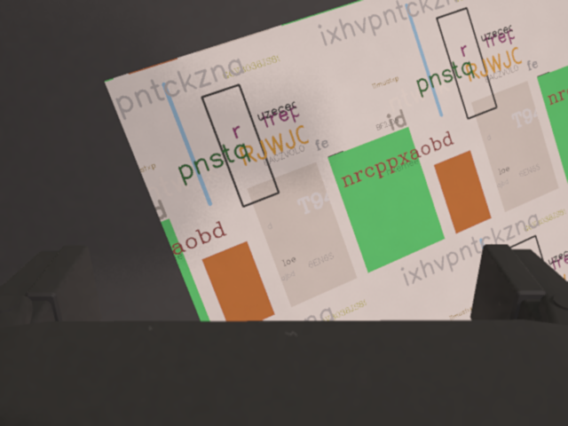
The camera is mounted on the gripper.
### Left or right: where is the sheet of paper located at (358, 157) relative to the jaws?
Right.

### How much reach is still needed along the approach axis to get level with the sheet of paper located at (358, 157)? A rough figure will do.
About 0.08 meters.

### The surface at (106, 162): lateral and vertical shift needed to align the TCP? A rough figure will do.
0.06 meters to the left; 0.01 meters up.

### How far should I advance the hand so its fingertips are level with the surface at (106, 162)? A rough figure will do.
About 0.06 meters.

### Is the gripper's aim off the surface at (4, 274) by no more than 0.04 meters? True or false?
False.

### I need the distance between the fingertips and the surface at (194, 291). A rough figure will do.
About 0.06 meters.

